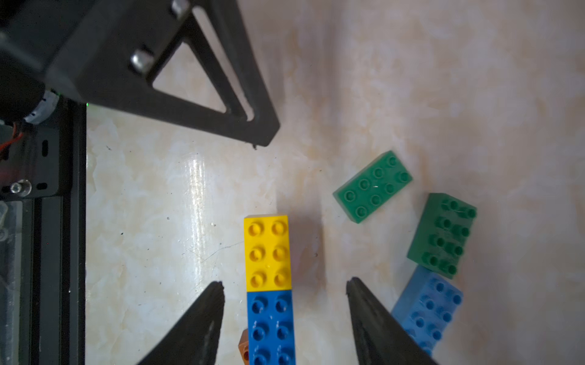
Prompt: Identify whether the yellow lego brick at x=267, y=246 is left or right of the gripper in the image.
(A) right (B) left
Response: (B) left

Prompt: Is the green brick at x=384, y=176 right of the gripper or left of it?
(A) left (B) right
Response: (B) right

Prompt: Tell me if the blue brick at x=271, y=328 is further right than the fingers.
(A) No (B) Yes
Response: (A) No

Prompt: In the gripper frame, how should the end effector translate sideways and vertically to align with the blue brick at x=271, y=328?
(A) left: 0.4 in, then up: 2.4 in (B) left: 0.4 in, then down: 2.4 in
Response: (B) left: 0.4 in, then down: 2.4 in

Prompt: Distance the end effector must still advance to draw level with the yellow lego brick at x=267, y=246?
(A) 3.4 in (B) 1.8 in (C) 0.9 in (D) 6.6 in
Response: (B) 1.8 in

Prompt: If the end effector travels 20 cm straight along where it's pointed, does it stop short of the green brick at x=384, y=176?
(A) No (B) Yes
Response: (A) No

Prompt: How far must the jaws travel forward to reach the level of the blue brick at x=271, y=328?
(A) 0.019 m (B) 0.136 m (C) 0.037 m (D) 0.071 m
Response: (A) 0.019 m

